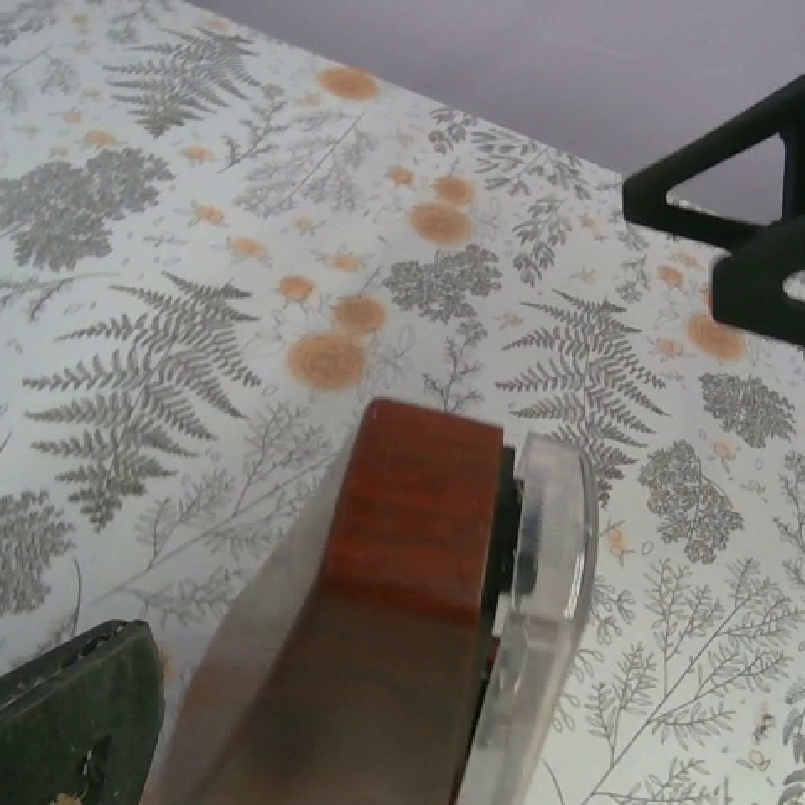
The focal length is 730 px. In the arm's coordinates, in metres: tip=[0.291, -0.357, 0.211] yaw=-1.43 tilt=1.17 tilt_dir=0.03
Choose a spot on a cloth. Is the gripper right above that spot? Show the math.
Cloth: pixel (151, 238)
Spot straight below the gripper: (451, 747)
Offset right in the image ~ -0.157 m
Offset up in the image ~ 0.304 m
Image right, in the arm's axes = (cos(yaw), sin(yaw)) = (cos(-1.43), sin(-1.43)) = (0.140, -0.990)
Image up, in the arm's axes = (-sin(yaw), cos(yaw)) = (0.990, 0.140)
Move = offset right * image right + offset up * image up = -0.157 * (0.140, -0.990) + 0.304 * (0.990, 0.140) = (0.279, 0.198) m
New position = tip + move = (0.291, -0.357) + (0.279, 0.198) = (0.570, -0.159) m
Distance to move = sqrt(0.279**2 + 0.198**2) = 0.342 m
Lined up (within 0.02 m)? 0.342 >= 0.02, so no
